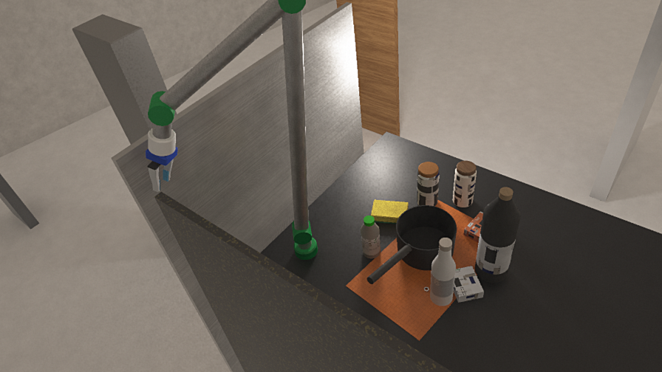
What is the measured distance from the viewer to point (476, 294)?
128.4cm

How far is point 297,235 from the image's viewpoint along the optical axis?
1.383 m

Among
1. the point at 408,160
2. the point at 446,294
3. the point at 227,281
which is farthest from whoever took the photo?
the point at 408,160

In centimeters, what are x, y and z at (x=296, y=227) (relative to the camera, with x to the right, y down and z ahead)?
(-9.8, 11.9, 138.4)

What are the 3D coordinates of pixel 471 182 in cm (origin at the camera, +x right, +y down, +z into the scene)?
(42.5, -1.0, 146.3)

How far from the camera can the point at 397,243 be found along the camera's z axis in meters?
1.432

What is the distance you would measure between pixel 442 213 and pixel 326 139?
1.840 ft

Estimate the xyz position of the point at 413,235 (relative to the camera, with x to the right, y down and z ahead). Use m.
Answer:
(0.251, 0.150, 1.477)

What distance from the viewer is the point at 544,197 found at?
60.39 inches

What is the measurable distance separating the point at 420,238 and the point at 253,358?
24.71 inches

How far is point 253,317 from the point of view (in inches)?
47.20

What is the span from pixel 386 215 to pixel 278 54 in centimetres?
58.5

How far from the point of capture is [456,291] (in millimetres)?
1292

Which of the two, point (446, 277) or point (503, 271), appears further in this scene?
point (503, 271)

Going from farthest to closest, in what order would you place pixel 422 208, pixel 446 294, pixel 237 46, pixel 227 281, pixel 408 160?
pixel 408 160
pixel 422 208
pixel 446 294
pixel 227 281
pixel 237 46

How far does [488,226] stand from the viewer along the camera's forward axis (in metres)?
1.198

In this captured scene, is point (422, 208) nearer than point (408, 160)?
Yes

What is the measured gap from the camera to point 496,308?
1276 mm

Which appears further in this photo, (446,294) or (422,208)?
(422,208)

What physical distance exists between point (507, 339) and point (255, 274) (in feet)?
2.192

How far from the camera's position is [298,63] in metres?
1.030

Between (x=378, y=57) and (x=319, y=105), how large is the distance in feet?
3.749

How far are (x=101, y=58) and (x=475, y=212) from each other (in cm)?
147.3
